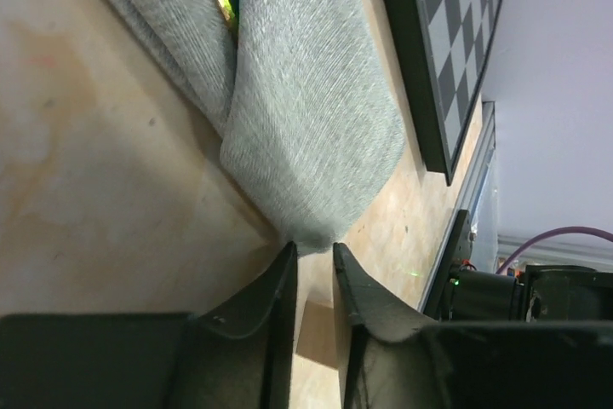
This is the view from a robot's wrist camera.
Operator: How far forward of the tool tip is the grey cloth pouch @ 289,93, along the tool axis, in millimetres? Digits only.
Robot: 13
